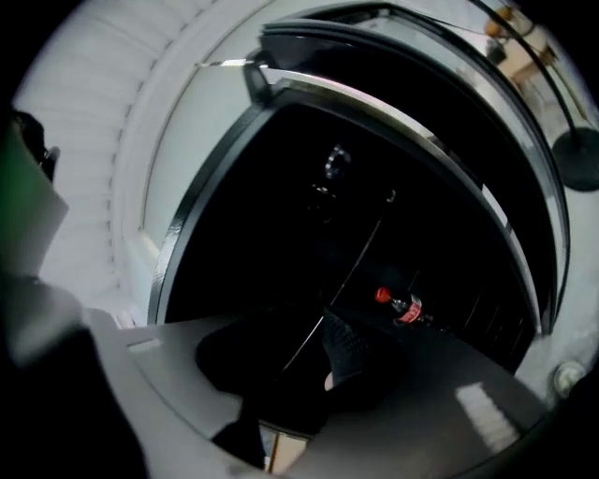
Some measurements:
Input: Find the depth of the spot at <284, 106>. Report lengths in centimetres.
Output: 9.4 centimetres
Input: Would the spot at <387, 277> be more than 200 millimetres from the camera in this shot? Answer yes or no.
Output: yes
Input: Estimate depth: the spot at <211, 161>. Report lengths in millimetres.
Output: 92 millimetres
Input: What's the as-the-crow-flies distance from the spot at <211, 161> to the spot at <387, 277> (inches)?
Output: 19.4 inches
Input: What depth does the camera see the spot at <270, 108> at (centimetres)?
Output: 9.2 centimetres
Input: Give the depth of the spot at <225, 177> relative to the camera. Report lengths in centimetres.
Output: 9.4 centimetres
